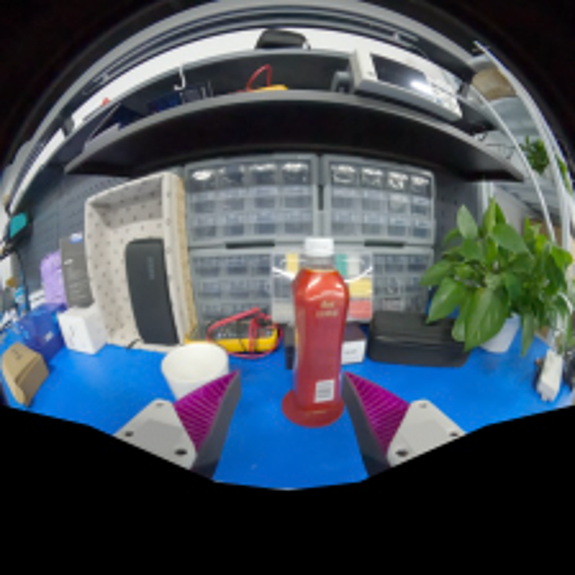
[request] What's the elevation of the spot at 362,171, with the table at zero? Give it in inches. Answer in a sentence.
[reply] Its height is 13.9 inches.
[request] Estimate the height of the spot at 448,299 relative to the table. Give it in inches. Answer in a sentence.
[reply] Its height is 5.1 inches.
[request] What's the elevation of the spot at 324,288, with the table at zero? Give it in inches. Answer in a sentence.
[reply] It's 7.1 inches up.
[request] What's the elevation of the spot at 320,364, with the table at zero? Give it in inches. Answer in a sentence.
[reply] Its height is 3.6 inches.
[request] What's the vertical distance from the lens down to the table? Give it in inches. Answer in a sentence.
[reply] The camera is at 9.6 inches.
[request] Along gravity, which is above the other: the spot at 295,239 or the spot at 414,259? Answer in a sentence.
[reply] The spot at 295,239 is higher.
